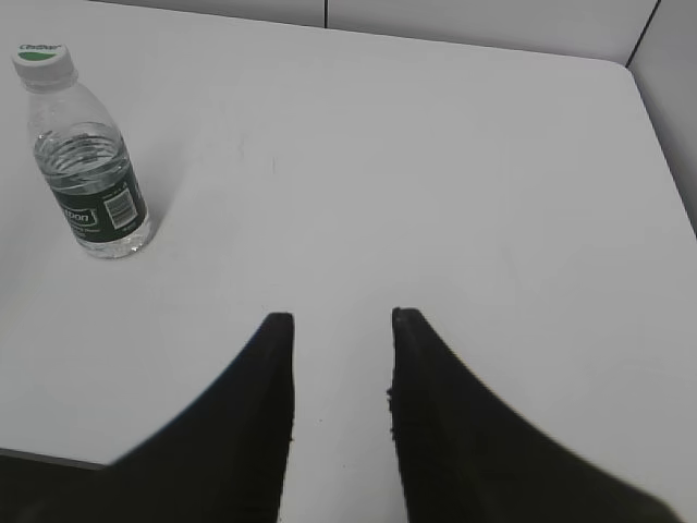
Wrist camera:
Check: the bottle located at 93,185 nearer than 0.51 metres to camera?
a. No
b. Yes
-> b.
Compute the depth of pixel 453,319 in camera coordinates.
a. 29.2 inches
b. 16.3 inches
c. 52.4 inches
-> b.
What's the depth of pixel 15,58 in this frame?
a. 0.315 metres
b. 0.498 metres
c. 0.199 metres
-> a.
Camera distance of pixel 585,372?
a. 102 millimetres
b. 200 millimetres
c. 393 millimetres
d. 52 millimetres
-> c.
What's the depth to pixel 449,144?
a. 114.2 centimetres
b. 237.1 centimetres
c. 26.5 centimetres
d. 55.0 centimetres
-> d.
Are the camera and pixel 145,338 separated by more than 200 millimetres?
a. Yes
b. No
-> a.
